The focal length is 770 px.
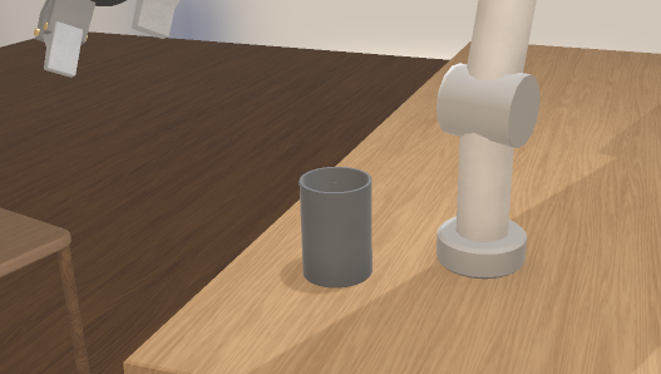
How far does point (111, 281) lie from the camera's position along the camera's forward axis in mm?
2600

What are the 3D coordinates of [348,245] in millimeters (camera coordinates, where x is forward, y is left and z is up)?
(778, -18, -59)

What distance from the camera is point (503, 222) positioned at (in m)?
0.801

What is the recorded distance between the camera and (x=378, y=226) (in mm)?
928

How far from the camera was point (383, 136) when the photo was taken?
4.079 feet

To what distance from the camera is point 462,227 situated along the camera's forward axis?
0.812 metres

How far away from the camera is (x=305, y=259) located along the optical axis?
0.805 meters

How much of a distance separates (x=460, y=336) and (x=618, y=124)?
72.5 cm

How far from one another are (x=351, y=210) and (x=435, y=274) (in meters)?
0.124

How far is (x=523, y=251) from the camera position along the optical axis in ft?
2.656

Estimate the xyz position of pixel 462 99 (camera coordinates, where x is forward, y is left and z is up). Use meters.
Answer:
(0.753, -0.130, 0.086)

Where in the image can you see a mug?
(336, 226)

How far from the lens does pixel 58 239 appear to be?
1.843 m
